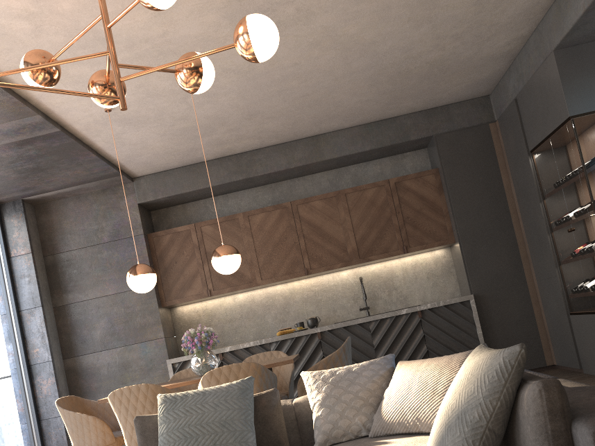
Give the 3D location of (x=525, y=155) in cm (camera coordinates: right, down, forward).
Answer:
(224, -66, 618)

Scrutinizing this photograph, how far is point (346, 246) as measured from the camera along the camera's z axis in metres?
6.93

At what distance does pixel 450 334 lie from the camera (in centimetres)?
648

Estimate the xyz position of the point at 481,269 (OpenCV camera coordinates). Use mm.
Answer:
(1986, 505, 6640)

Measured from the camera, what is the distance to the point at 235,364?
3.90 m

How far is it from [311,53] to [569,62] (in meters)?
2.11

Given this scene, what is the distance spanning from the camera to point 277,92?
18.3ft

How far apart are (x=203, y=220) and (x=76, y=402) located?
120 inches

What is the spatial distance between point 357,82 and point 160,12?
2.29 m

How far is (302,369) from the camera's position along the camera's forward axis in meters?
6.49

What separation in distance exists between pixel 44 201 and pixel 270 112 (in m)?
2.91

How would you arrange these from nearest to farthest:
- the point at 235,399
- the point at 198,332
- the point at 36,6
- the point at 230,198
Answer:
the point at 235,399 < the point at 36,6 < the point at 198,332 < the point at 230,198

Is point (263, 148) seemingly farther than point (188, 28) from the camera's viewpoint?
Yes

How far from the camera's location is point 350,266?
6.89 meters

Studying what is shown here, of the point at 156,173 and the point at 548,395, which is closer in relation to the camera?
the point at 548,395

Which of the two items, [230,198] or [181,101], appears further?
[230,198]

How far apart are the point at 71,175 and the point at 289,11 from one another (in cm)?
321

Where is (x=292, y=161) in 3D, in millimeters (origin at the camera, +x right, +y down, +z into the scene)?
(-56, -681, 6979)

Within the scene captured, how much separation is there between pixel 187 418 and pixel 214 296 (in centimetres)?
408

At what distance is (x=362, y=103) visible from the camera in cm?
635

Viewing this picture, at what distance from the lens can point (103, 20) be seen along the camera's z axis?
2798 millimetres

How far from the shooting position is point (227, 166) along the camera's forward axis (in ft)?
23.0

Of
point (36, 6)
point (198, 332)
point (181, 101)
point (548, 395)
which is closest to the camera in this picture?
point (548, 395)
